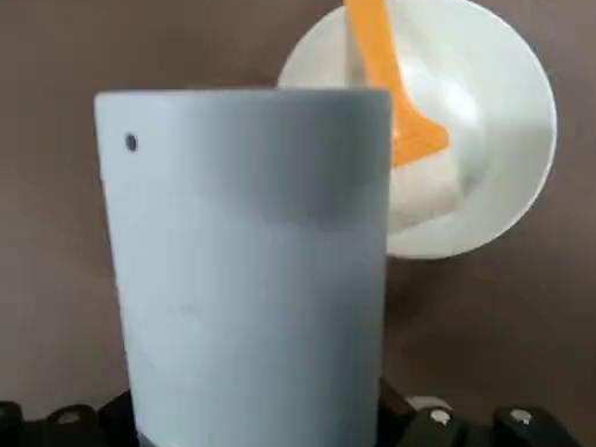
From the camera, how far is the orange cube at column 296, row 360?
No orange cube visible
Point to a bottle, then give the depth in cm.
Not in frame
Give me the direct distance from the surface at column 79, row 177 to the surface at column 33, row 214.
~3.0 cm
